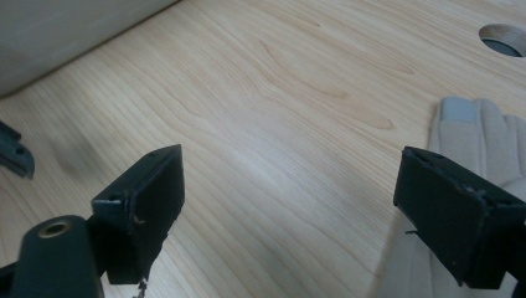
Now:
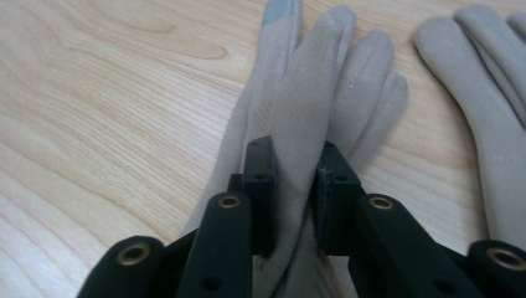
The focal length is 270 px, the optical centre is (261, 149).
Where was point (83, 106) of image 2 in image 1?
[286, 148]
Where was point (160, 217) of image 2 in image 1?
[360, 252]
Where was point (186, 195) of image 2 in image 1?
[378, 239]
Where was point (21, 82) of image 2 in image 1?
[235, 119]
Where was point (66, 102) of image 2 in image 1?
[272, 143]
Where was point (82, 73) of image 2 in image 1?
[280, 121]
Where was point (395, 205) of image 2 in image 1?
on the gripper
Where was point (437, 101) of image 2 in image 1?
out of view
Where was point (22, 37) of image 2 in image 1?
[229, 81]
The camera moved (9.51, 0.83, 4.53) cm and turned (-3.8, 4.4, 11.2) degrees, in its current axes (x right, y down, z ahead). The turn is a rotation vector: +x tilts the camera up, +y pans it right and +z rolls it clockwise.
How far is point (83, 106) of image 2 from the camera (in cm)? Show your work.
Match in image 1: (286, 148)
Lens distortion: small
With the camera's turn undone = (286, 148) rotated by (3.8, -4.4, -11.2) degrees = (263, 127)
Parallax in x = 263 - 83 = 180 px
Pixels from centre = 263 - 261 = 2 px
Depth = (focal length · move right - pixels from centre · move ahead) / parallax = (270 · 9.51 - 2 · 4.53) / 180 = (2567.7 - 9.06) / 180 = 2558.64 / 180 = 14.2 cm
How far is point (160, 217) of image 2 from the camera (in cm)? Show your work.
Match in image 1: (360, 252)
Lens distortion: small
With the camera's turn undone = (360, 252) rotated by (3.8, -4.4, -11.2) degrees = (351, 212)
Parallax in x = 351 - 160 = 191 px
Pixels from centre = 351 - 261 = 90 px
Depth = (focal length · move right - pixels from centre · move ahead) / parallax = (270 · 9.51 - 90 · 4.53) / 191 = (2567.7 - 407.7) / 191 = 2160 / 191 = 11.3 cm
